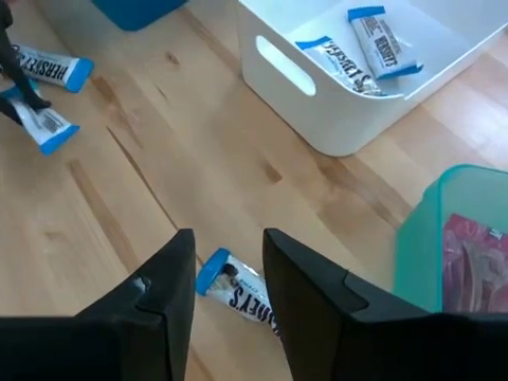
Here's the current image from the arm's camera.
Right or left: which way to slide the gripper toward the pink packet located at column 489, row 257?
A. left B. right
B

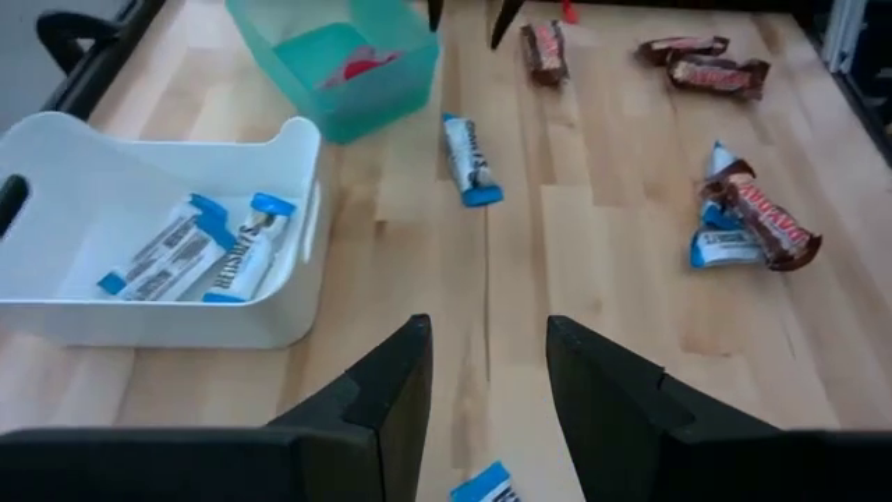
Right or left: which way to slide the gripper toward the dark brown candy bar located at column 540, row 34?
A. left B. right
B

